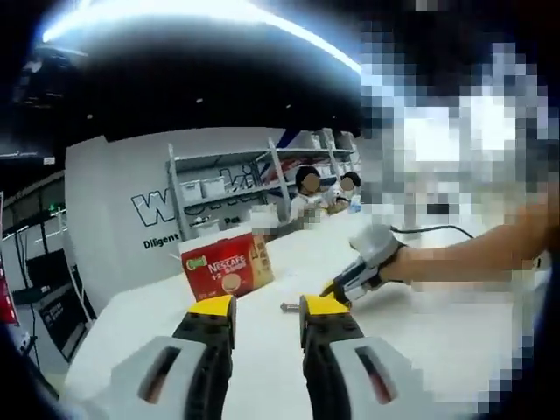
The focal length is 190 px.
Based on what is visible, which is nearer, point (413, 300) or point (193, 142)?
point (413, 300)

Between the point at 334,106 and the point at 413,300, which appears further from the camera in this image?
the point at 334,106

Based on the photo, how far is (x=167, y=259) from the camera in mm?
2174

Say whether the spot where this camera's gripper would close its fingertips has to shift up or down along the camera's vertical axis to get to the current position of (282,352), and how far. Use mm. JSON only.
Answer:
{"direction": "down", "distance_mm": 171}

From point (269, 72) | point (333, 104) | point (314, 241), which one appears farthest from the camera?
point (333, 104)

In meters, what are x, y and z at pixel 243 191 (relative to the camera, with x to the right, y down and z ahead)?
(-0.395, -0.284, 2.404)

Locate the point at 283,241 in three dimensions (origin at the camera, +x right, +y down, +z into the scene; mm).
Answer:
(61, 174, 1097)

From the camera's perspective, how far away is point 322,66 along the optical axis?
194.1 cm

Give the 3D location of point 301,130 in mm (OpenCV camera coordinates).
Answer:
(646, -1910, 3979)

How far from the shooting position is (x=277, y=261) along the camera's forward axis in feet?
2.464

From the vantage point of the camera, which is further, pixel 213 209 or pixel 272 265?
pixel 213 209

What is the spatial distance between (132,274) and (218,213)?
1.578 m

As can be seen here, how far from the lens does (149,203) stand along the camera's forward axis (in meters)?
2.101

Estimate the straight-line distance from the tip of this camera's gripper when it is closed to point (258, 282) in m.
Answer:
0.423

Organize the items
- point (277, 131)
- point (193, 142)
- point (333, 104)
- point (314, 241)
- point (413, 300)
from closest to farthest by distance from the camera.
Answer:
point (413, 300) → point (314, 241) → point (193, 142) → point (333, 104) → point (277, 131)

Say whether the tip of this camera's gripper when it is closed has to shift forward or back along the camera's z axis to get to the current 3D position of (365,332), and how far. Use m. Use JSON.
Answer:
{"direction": "forward", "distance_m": 0.093}

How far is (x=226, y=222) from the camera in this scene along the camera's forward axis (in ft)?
8.970

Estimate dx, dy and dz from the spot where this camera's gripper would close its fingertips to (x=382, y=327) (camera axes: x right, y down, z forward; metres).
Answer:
(0.173, 0.129, 0.085)

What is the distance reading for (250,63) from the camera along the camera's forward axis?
166.6 centimetres

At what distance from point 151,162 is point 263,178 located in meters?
1.882

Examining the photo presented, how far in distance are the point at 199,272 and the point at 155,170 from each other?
241.7cm

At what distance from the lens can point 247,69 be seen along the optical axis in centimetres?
175.9

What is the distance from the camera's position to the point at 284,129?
377.7cm

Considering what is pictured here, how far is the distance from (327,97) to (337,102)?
1.158 feet

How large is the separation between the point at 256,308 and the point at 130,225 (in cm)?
238.8

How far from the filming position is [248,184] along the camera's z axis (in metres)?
3.078

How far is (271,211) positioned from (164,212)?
4.991ft
